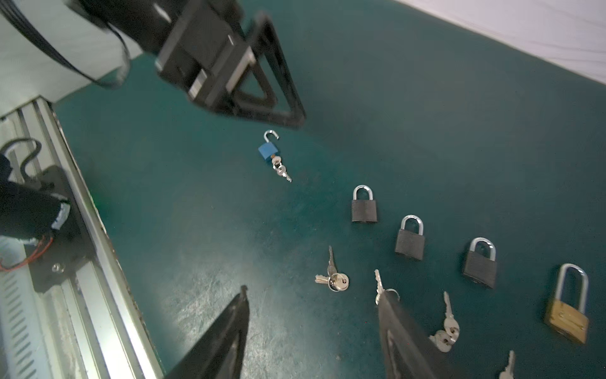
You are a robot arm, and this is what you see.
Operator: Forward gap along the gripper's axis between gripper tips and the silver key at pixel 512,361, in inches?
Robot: That'd be 2 inches.
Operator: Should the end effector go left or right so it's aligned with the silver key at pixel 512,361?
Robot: Hmm, right.
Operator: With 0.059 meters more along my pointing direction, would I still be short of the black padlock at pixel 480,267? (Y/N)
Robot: Y.
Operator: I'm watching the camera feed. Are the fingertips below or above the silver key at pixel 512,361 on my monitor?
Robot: The fingertips appear above the silver key at pixel 512,361 in the photo.
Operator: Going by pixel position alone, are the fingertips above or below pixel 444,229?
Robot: The fingertips appear below pixel 444,229 in the camera image.
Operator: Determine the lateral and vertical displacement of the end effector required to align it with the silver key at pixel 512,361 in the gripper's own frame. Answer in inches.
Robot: The in-plane displacement from the gripper axis to the silver key at pixel 512,361 amounts to 8 inches to the right and 6 inches down.
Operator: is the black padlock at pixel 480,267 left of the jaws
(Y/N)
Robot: N.
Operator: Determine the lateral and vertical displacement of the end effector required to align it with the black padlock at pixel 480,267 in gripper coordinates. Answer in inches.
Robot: Move 7 inches to the right and 4 inches down.
